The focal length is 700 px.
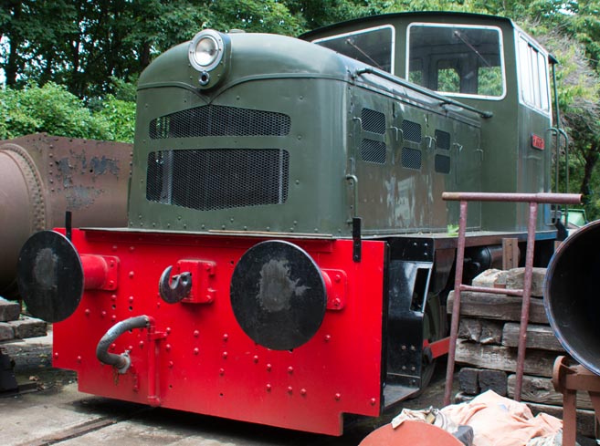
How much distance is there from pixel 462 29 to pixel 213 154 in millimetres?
2951

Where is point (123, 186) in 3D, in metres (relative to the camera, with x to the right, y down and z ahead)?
(-1.57, -0.32, 6.20)

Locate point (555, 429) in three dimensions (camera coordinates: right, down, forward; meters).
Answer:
(1.23, 0.99, 3.35)

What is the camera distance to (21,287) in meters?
4.52

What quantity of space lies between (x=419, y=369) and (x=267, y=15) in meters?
11.7

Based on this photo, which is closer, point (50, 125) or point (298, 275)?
point (298, 275)

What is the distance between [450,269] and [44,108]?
6.84 meters

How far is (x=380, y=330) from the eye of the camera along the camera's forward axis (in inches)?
149

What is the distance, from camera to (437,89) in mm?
6277

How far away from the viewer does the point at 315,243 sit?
394 cm

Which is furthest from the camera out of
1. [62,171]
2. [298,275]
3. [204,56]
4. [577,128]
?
[577,128]

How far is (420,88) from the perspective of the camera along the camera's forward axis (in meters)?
5.23

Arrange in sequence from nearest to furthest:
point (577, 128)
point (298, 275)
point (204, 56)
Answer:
point (298, 275), point (204, 56), point (577, 128)

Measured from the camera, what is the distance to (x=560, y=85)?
58.0ft

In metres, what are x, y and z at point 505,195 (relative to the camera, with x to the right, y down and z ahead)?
(1.14, -0.15, 3.86)

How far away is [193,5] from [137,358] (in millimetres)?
11512

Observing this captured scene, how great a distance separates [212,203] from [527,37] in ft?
12.2

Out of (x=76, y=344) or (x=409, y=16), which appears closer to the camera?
(x=76, y=344)

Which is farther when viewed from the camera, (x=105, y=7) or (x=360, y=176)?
(x=105, y=7)

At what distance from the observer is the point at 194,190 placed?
4543 mm

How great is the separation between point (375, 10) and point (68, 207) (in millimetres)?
13416

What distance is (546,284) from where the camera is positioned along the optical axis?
112 inches

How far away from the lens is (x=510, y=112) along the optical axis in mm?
6082
